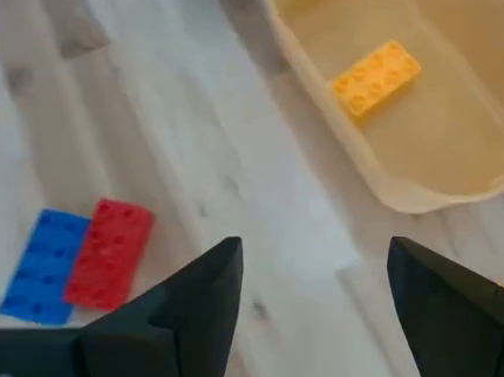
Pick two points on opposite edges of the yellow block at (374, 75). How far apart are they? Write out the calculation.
Actual size: about 3.3 cm
Opposite edges: (362, 60), (390, 97)
Apparent size = sqrt((390 - 362)^2 + (97 - 60)^2) = 46 px
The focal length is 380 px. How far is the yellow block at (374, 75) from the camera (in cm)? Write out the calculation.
Depth = focal length * actual size / apparent size = 380 * 3.3 / 46 = 27.3 cm
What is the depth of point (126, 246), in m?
0.227
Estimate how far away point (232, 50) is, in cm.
29.4
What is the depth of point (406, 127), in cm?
27.3
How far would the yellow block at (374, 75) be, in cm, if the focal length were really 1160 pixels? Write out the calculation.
Depth = focal length * actual size / apparent size = 1160 * 3.3 / 46 = 83.2 cm
